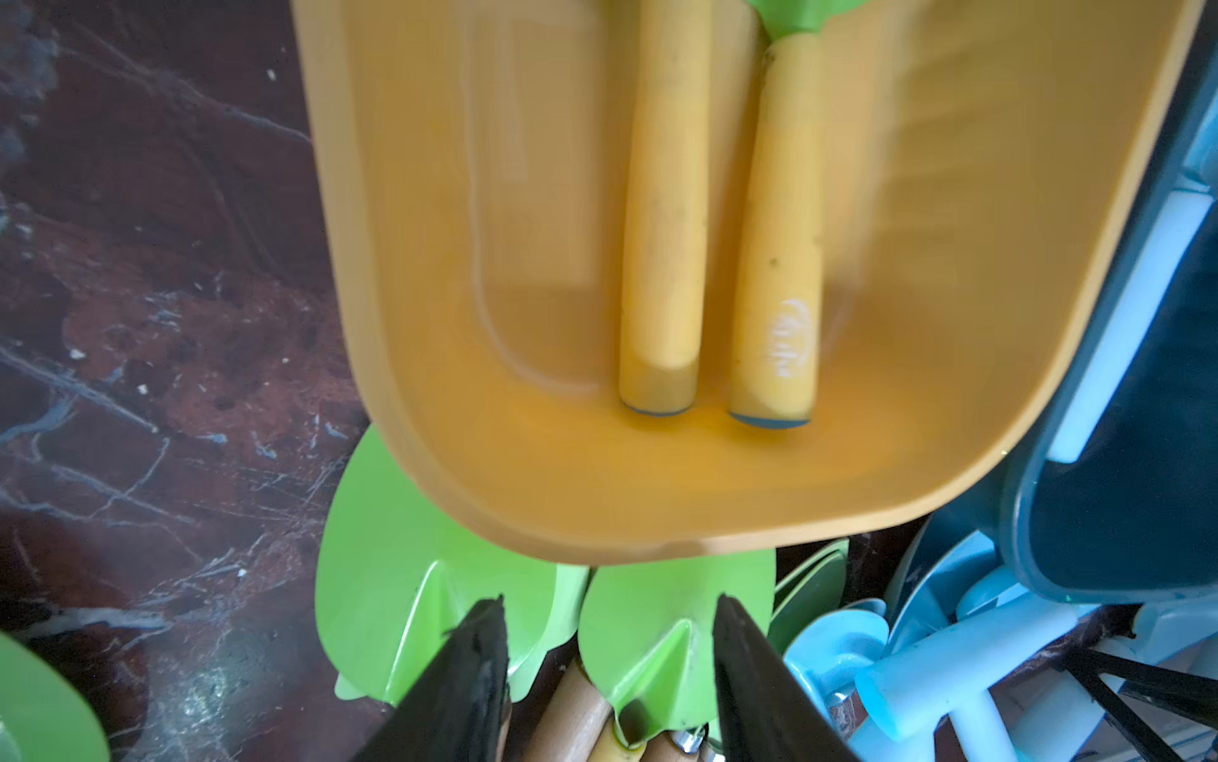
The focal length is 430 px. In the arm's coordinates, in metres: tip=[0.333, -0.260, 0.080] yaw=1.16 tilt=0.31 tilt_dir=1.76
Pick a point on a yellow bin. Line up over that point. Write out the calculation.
Yellow bin: at (594, 501)
Going straight down, the gripper lands at: (561, 473)
Error right in the image ≈ 0.001 m
Error up in the image ≈ 0.019 m, ignoring height (the point only appears below the landing spot because of the viewpoint)
Image right, in the arm's axes = (cos(yaw), sin(yaw)) = (cos(1.16), sin(1.16)) = (0.399, 0.917)
Image up, in the arm's axes = (-sin(yaw), cos(yaw)) = (-0.917, 0.399)
Move = error right × image right + error up × image up = 0.001 × (0.399, 0.917) + 0.019 × (-0.917, 0.399) = (-0.017, 0.008) m
Goal = tip + move = (0.333, -0.260) + (-0.017, 0.008) = (0.316, -0.252) m
Length of the move = √((-0.017)² + 0.008²) = 0.019 m
Lined up already (within 0.02 m)? 0.019 < 0.02, so yes
